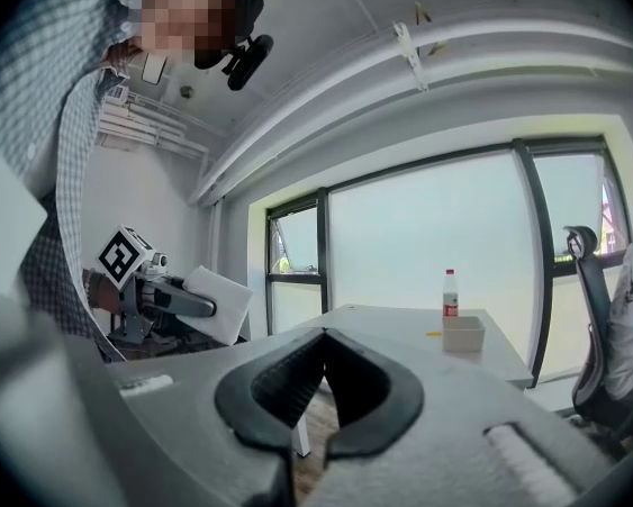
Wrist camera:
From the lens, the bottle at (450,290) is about 54 cm away.
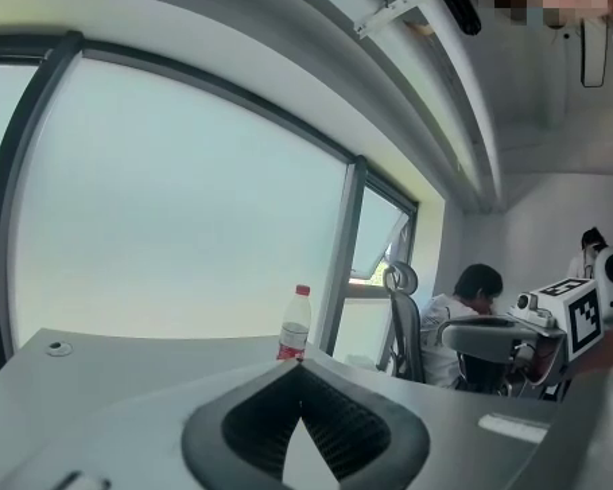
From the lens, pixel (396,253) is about 192 cm away.
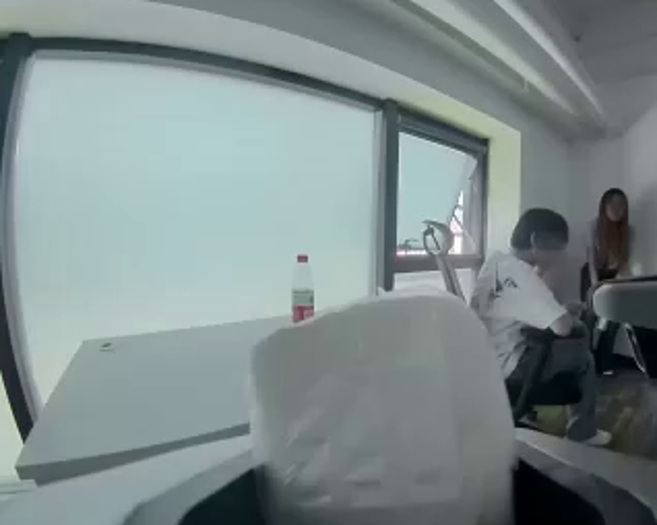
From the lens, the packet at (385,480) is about 7 cm away.
